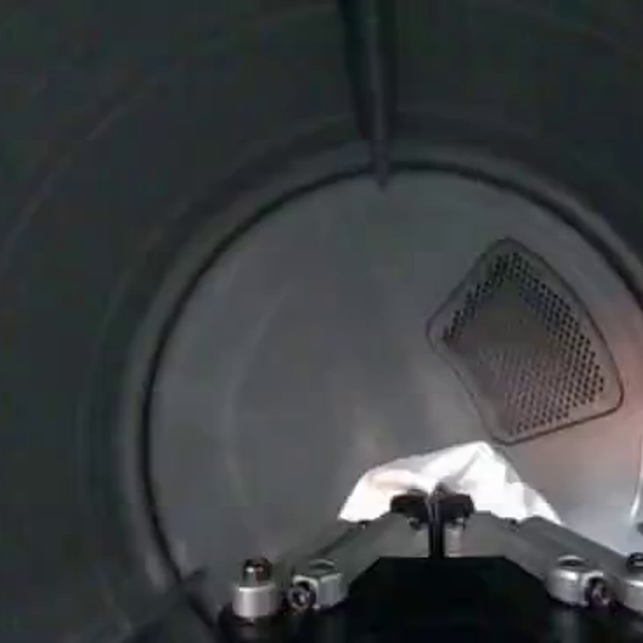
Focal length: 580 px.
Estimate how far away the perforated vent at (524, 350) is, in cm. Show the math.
Actual size ~ 21.8 cm
Opposite edges: (472, 269), (572, 423)
Size in the image = sqrt((572 - 472)**2 + (423 - 269)**2) = 184 px
Depth = focal length * actual size / size in the image = 580 * 21.8 / 184 = 68.7 cm
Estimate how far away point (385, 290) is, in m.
0.713
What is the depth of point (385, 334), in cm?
71.5
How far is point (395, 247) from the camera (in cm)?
70.8
